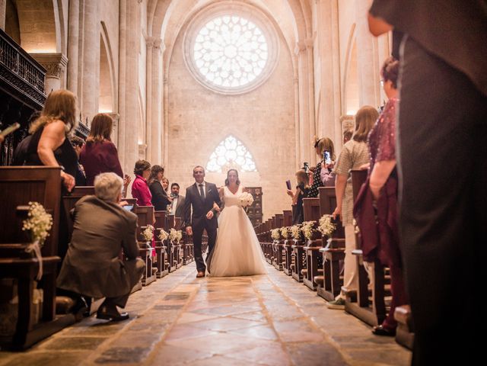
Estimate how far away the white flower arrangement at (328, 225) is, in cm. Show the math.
Edges: (328, 214), (328, 237)
Physical span ≈ 21.7 cm
Apparent span = 237 - 214 = 23 px
Focal length ≈ 510 px
Depth = focal length × physical span / apparent span = 510 × 21.7 / 23 = 481.2 cm
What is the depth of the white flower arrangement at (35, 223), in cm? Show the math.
Edges: (43, 206), (31, 242)
Physical span ≈ 23.5 cm
Apparent span = √((43 - 31)² + (242 - 206)²) = 38 px
Depth = focal length × physical span / apparent span = 510 × 23.5 / 38 = 315.4 cm
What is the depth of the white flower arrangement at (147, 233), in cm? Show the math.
Edges: (148, 225), (148, 241)
Physical span ≈ 21.2 cm
Apparent span = 241 - 225 = 16 px
Depth = focal length × physical span / apparent span = 510 × 21.2 / 16 = 675.8 cm
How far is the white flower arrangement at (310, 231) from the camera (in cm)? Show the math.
Edges: (309, 221), (309, 240)
Physical span ≈ 22.4 cm
Apparent span = 240 - 221 = 19 px
Depth = focal length × physical span / apparent span = 510 × 22.4 / 19 = 601.3 cm
